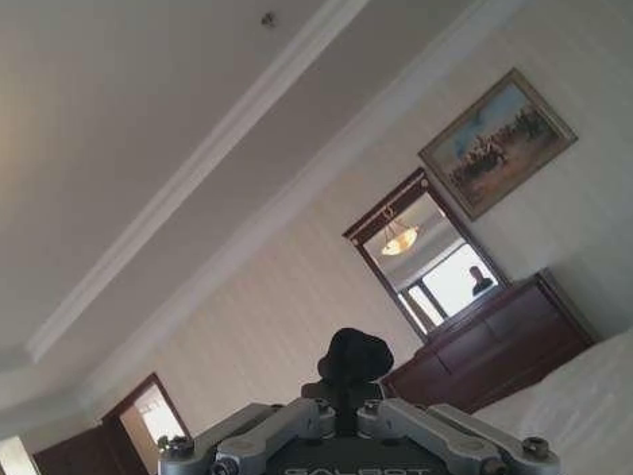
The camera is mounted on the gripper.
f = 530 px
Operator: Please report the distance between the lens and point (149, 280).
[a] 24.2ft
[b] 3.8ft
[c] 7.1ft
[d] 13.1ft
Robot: d
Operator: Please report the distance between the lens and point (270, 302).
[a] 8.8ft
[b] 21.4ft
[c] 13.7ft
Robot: c
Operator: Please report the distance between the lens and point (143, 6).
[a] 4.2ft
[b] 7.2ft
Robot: b
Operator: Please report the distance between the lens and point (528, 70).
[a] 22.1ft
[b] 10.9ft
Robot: b
